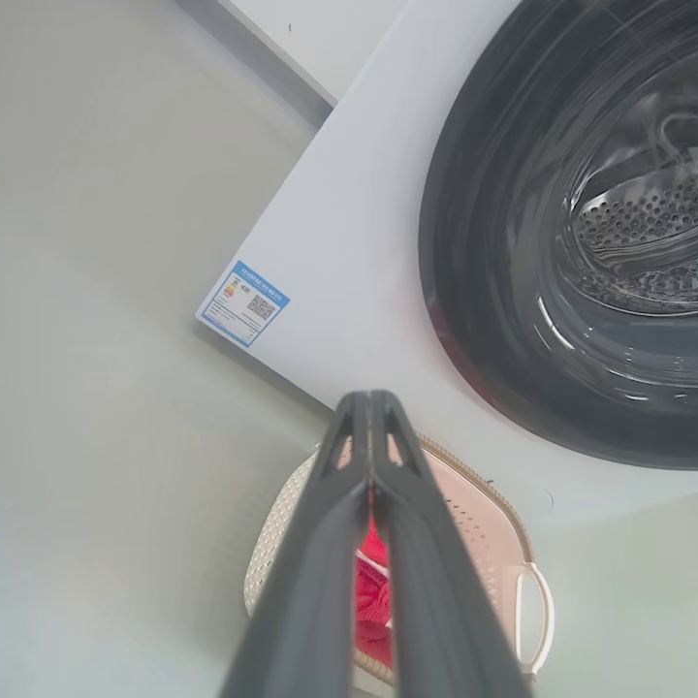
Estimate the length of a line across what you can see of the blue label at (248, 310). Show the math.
Real span ≈ 7.0 cm
Edges: (217, 287), (268, 325)
Span in pixels = √((268 − 217)² + (325 − 287)²) = 64 px
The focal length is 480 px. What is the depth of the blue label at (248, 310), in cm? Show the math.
Distance from the camera = focal length × real span ÷ span in pixels = 480 × 7.0 ÷ 64 = 52.5 cm
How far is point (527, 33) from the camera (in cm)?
29.6
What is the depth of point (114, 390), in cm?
50.8
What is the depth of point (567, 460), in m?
0.594
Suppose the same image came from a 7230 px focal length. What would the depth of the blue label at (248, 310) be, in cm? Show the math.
Distance from the camera = focal length × real span ÷ span in pixels = 7230 × 7.0 ÷ 64 = 790.8 cm
